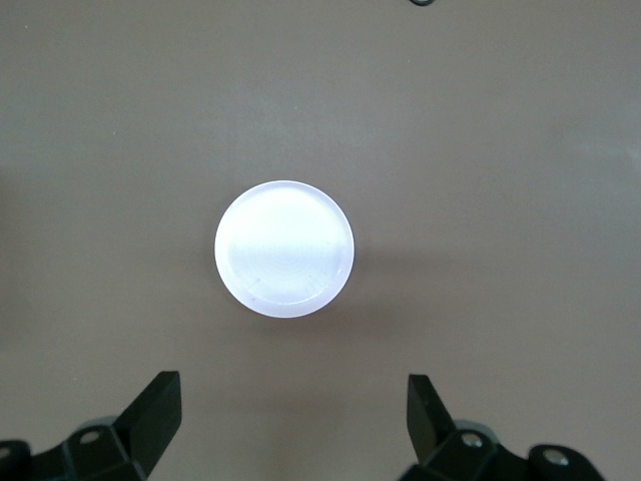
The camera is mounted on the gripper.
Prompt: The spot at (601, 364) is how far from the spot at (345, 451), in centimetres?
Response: 40.5

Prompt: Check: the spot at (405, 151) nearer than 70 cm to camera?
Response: Yep.

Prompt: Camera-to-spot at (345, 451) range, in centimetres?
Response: 57.9

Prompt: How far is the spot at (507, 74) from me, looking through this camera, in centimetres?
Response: 51.0

